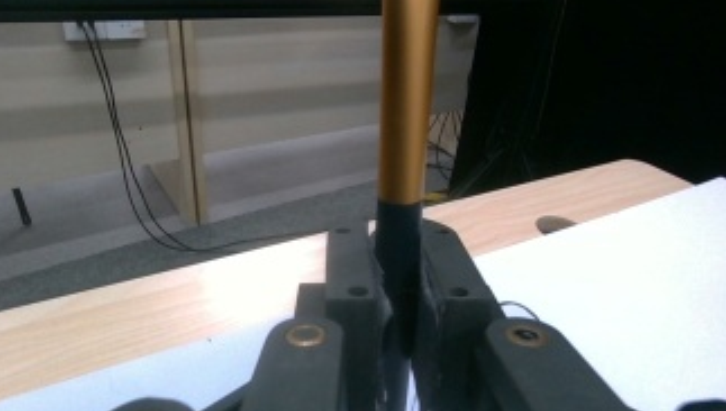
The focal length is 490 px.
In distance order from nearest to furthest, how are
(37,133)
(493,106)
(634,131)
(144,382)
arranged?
(144,382), (37,133), (634,131), (493,106)

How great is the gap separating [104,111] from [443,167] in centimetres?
131.4

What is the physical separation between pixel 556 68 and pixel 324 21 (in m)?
0.69

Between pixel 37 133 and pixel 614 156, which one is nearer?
pixel 37 133

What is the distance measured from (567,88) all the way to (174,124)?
43.85 inches

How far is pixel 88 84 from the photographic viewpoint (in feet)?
3.75

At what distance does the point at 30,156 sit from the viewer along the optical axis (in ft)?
3.74

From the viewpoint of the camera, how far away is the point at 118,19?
795 millimetres

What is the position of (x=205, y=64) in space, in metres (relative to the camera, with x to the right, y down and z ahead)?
(-0.425, -0.380, 1.312)

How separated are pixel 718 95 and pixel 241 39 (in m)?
1.17

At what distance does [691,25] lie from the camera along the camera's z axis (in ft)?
3.79

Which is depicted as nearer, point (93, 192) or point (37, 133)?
point (37, 133)

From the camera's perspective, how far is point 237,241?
4.898 feet

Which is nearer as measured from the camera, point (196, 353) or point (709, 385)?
point (196, 353)

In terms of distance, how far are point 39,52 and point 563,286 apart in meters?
1.18

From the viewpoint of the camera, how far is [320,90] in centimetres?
157.8

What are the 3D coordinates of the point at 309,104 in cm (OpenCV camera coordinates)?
(-17.5, -32.4, 158.0)

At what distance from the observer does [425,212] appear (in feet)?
1.59

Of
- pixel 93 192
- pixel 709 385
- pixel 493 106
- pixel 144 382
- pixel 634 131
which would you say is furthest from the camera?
pixel 93 192

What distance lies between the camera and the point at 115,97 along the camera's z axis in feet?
3.92

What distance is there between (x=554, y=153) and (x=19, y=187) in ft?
4.89

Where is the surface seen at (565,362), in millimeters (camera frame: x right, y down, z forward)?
(26, 20, 62)

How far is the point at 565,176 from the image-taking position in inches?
23.45
